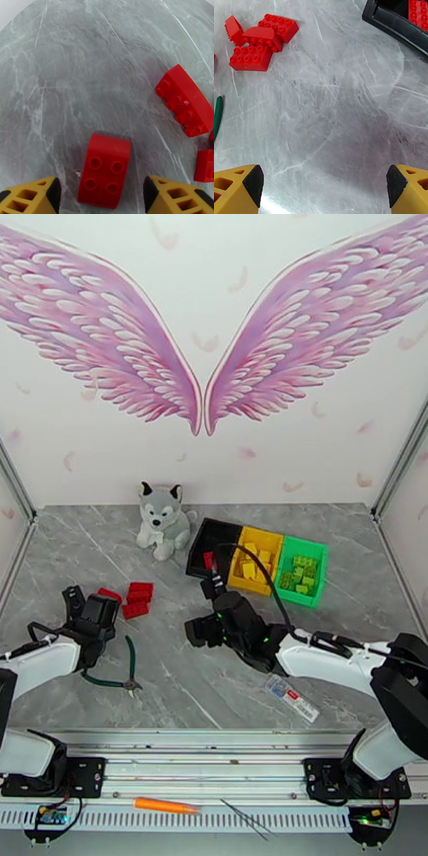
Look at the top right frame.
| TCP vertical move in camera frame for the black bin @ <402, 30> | up |
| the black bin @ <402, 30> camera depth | 17.7 centimetres |
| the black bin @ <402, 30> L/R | right |
